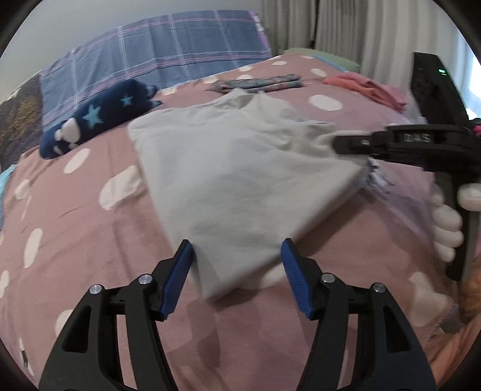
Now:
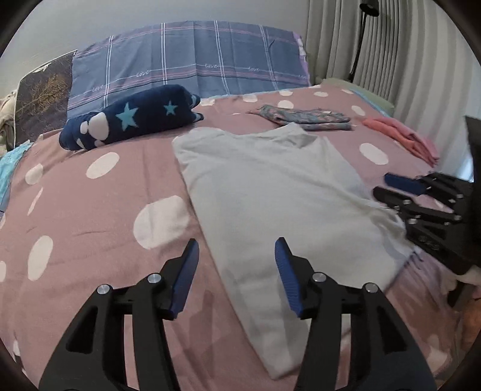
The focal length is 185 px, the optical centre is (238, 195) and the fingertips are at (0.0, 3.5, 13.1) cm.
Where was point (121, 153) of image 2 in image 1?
[91, 147]
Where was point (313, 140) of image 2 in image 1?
[251, 99]
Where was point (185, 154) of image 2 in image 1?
[135, 132]
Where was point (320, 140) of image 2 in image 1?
[258, 97]
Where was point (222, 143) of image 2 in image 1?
[168, 117]
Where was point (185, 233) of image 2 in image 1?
[137, 190]
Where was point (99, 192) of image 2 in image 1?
[75, 181]
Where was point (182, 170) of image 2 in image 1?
[134, 145]
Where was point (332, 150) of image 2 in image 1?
[273, 104]
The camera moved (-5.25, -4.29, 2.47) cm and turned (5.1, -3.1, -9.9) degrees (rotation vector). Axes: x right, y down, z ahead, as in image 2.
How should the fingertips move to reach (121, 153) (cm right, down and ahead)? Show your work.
Match in image 1: (91, 147)
Lens distortion: too large to triangulate
Estimated depth ≈ 26.6 cm
Right of the camera ≈ -20.2 cm
Down from the camera ≈ -7.2 cm
From the fingertips = (right, down, depth) − fingertips = (-20.2, -7.2, 26.6) − (0.0, 3.5, 13.1) = (-20.2, -10.7, 13.5) cm
Between the fingers? no
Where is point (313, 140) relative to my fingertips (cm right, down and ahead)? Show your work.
Match in image 1: (251, 99)
Lens distortion: too large to triangulate
Estimated depth ≈ 27.1 cm
Right of the camera ≈ 11.9 cm
Down from the camera ≈ -8.8 cm
From the fingertips = (right, down, depth) − fingertips = (11.9, -8.8, 27.1) − (0.0, 3.5, 13.1) = (11.9, -12.3, 14.0) cm
Between the fingers? no
